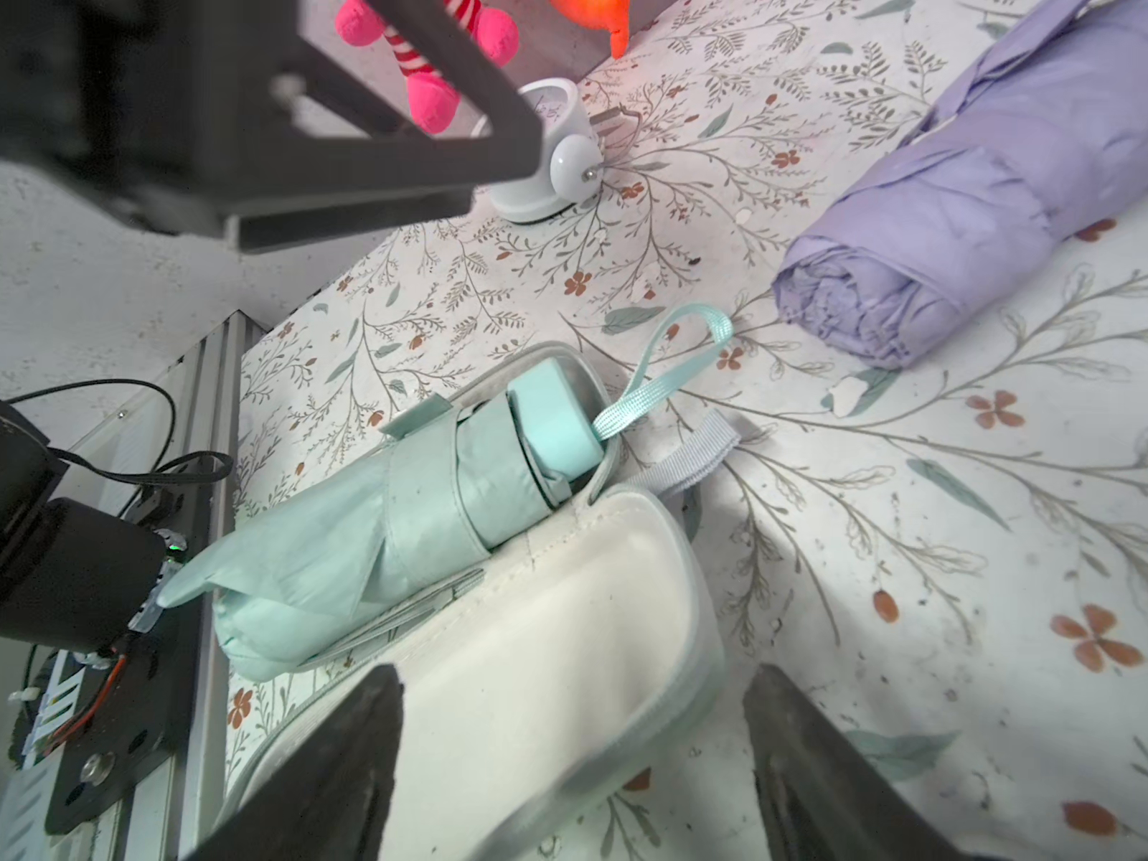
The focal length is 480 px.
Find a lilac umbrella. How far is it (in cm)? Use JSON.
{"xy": [1109, 100], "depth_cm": 14.1}
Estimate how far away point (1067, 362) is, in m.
0.15
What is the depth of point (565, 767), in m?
0.14
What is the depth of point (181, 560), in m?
0.28
